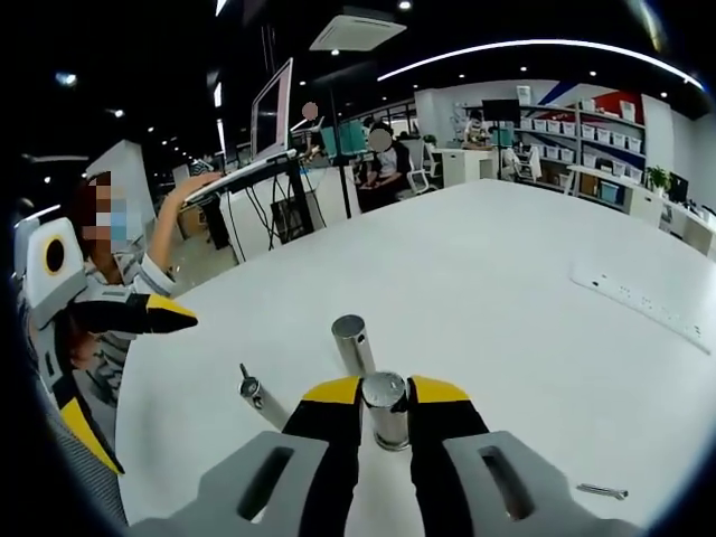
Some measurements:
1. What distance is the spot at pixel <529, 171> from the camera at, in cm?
Approx. 299.9 cm.
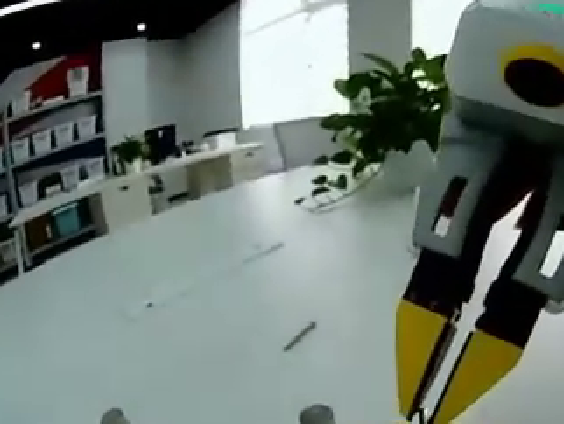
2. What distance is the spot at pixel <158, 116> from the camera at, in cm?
Approx. 533.7 cm.
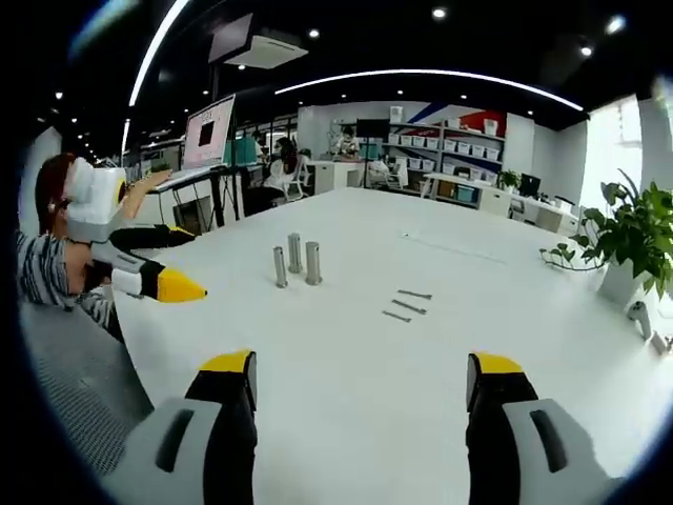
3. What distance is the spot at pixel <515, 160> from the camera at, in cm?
Approx. 360.4 cm.
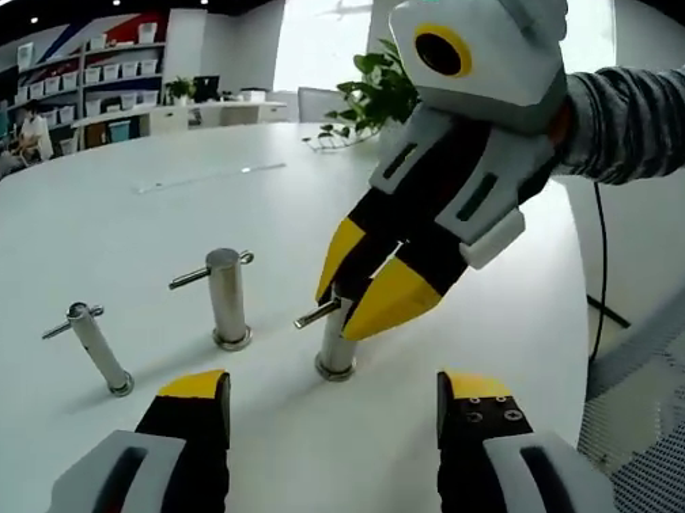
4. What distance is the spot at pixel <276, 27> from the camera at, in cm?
Approx. 342.4 cm.
